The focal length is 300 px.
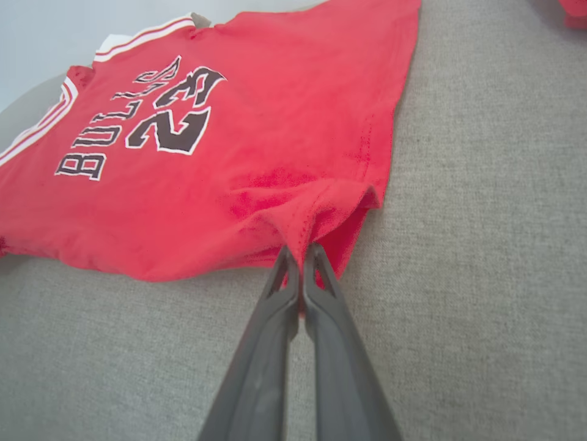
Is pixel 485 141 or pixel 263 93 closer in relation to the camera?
pixel 485 141

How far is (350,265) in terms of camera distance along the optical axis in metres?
0.140

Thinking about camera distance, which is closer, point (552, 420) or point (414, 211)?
point (552, 420)

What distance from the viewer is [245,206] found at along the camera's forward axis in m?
0.176

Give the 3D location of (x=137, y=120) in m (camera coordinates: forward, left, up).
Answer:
(0.278, 0.136, 0.087)

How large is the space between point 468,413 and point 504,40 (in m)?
0.227

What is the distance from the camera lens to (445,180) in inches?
5.80

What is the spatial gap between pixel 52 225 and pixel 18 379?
0.340 feet

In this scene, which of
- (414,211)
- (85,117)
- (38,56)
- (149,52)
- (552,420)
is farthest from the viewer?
(38,56)

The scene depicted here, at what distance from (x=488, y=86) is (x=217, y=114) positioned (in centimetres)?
18.1

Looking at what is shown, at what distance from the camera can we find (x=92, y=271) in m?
0.198

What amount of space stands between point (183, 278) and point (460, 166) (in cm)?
15.8

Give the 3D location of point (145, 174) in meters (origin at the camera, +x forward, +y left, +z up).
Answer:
(0.224, 0.105, 0.032)

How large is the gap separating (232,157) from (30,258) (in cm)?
17.3

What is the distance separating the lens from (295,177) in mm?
177

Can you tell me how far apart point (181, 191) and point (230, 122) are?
0.061 metres

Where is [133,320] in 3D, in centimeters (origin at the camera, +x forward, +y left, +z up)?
(16.7, 8.8, -5.5)

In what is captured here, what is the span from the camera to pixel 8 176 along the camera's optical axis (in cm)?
30.2

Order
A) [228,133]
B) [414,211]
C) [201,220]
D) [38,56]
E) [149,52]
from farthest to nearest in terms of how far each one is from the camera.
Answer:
[38,56], [149,52], [228,133], [201,220], [414,211]

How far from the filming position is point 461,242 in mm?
128

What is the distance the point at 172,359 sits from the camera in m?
0.148

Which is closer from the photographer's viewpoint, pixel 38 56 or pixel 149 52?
pixel 149 52

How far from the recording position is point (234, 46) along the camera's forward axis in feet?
0.995
